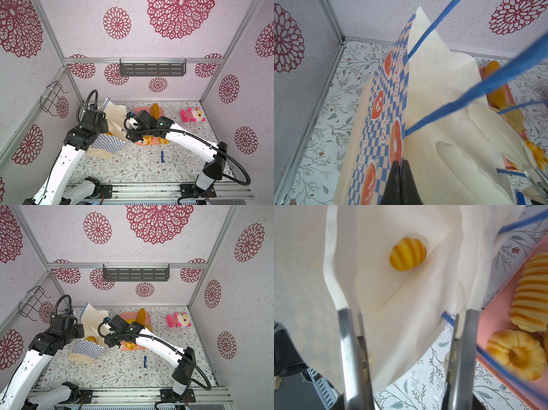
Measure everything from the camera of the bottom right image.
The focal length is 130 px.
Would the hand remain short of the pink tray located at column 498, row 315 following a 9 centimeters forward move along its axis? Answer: Yes
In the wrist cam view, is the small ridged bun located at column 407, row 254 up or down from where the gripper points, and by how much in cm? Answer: up by 5.2
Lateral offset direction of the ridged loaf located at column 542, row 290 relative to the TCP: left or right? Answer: right
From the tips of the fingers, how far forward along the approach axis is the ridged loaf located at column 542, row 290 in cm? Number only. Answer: 15.5
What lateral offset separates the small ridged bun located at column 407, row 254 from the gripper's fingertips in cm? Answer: right by 0.2
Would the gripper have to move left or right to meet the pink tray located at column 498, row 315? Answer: right
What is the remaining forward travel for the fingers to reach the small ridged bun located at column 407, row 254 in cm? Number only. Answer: 19.9
